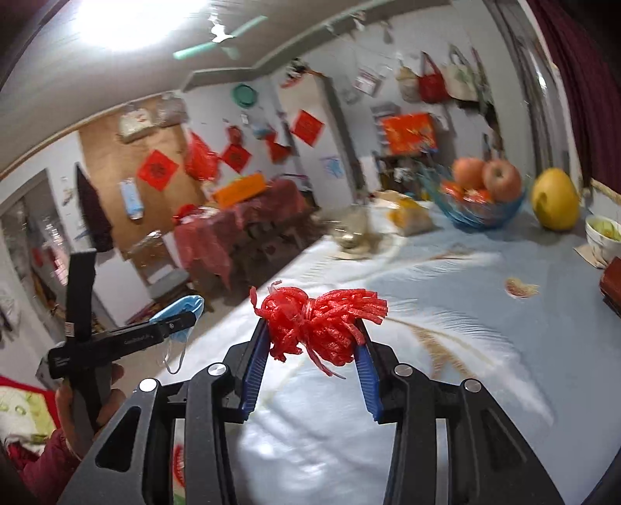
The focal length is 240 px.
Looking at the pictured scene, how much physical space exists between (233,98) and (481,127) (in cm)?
277.5

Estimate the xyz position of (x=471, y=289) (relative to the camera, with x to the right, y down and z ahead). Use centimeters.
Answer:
(22.9, 3.5, 28.7)

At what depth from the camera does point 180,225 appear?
1.913 metres

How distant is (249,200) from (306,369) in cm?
157.1

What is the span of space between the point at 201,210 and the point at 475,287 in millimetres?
1881

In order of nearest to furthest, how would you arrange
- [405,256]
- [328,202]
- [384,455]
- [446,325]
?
[384,455] < [446,325] < [405,256] < [328,202]

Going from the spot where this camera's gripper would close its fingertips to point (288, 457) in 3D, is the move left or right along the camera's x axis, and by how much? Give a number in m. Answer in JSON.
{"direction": "left", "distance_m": 0.023}

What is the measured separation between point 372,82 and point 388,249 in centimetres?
235.0

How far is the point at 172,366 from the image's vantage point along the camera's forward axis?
333 millimetres

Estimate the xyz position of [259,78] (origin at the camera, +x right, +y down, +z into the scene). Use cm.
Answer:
(-71.4, -250.4, 243.3)

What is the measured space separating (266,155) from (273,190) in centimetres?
137.2

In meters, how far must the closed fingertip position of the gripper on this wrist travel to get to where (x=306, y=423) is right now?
0.144

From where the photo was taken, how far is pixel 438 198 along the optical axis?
17.99 inches

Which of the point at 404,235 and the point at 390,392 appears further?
the point at 404,235

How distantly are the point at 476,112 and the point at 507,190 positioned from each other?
2.044 metres

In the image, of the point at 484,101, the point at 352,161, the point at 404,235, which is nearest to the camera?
the point at 404,235

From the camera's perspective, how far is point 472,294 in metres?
0.279

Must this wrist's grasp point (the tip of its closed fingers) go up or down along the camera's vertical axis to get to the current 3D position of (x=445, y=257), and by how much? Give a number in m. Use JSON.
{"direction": "up", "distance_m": 0.050}

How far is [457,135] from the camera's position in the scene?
1.702 meters

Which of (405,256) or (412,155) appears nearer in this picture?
(405,256)

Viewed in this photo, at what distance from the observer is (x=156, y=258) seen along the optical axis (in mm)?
1901

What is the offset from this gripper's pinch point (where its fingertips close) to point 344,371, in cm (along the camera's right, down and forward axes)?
(3.5, 8.4, 12.3)

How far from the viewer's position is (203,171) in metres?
2.159

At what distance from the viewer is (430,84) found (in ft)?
4.846

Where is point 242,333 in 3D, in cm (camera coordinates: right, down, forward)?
(-11.5, 11.3, 37.3)

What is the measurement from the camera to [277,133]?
8.918ft

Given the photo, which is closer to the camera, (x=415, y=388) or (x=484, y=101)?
(x=415, y=388)
